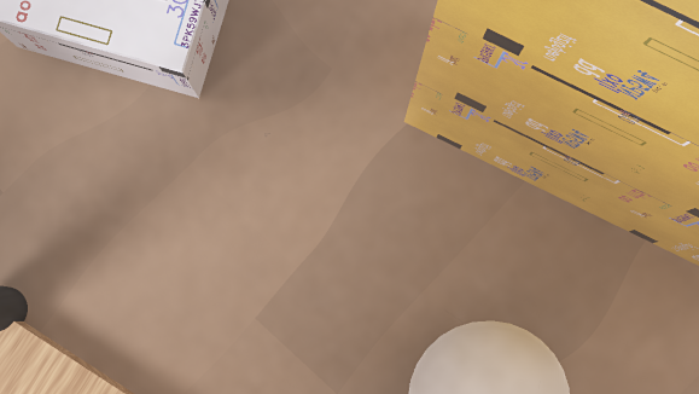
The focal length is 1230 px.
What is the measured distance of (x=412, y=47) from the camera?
0.560 m

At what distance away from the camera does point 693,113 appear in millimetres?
337

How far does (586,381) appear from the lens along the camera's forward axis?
544mm

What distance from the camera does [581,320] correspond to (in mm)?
547

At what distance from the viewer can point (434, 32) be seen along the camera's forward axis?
1.265ft

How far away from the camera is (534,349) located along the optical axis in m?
0.493

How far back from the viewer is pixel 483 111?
46.0cm

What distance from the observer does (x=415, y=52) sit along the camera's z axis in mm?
560
